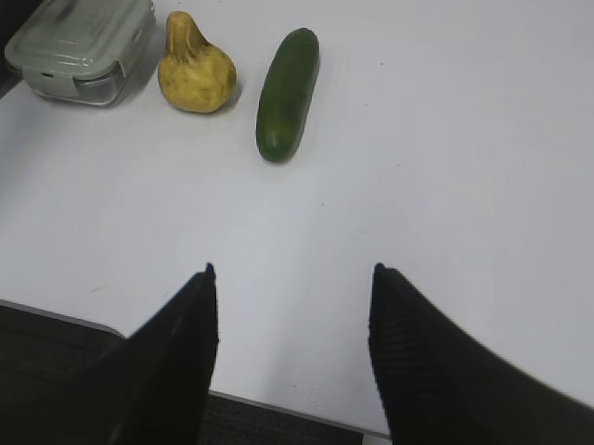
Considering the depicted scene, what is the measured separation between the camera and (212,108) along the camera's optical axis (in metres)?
0.435

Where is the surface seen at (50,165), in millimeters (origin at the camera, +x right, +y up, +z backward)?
(-220, 36, -407)

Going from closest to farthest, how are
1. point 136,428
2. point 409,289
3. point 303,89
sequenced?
point 136,428
point 409,289
point 303,89

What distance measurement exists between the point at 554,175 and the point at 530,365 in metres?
0.195

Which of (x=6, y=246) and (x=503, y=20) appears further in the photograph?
(x=503, y=20)

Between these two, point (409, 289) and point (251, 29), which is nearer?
point (409, 289)

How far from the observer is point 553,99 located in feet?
1.646

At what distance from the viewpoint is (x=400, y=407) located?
0.097 metres

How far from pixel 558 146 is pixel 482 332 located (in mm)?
228

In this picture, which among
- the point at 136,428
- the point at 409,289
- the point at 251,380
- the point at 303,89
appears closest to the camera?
the point at 136,428

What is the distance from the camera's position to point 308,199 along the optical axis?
40.7 centimetres

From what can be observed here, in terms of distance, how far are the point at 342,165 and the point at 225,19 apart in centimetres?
24.5

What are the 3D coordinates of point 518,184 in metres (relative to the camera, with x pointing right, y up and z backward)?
(0.207, 0.020, -0.433)

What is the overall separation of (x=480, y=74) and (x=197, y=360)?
1.673 feet

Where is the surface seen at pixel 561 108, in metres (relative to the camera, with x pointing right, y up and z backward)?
(0.283, 0.105, -0.495)

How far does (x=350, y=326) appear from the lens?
0.345 meters

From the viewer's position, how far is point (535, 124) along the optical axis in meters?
0.479

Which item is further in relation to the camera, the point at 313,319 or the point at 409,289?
the point at 313,319

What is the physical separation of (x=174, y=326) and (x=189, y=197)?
12.62 inches

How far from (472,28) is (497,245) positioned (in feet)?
1.008

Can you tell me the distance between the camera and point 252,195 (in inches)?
15.95

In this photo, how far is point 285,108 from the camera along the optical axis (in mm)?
413

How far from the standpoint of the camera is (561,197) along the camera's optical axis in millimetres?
427
